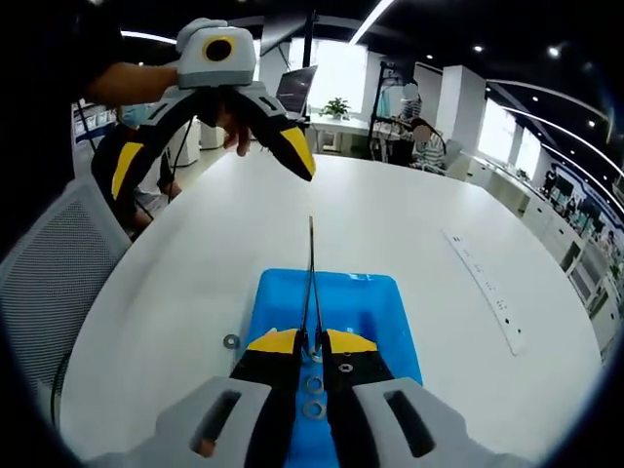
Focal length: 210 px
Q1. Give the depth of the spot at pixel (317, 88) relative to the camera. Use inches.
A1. ~129.6 in.

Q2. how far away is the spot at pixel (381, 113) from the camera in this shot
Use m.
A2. ~1.551 m.

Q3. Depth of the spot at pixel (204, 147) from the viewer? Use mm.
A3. ~3542 mm.

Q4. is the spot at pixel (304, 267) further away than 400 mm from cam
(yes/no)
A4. No.

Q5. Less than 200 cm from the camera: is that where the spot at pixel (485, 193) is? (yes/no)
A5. Yes.

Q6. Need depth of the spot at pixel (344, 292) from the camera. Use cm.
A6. ~19.1 cm.

